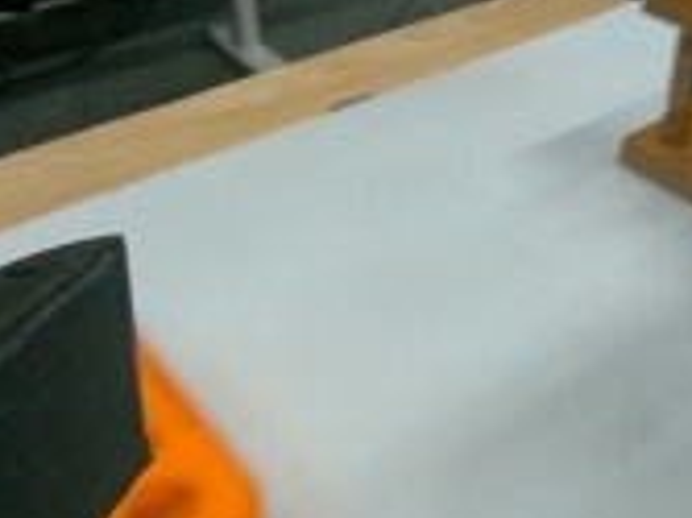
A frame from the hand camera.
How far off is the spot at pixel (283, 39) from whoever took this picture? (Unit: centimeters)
199.8 cm

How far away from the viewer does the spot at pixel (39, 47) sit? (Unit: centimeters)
201.1 cm

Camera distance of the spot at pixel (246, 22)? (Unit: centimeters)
185.8 cm

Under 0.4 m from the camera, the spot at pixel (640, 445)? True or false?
true

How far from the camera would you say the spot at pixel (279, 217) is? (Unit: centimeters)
39.6 cm

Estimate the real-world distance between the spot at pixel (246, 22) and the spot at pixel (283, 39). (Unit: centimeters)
15.5 cm

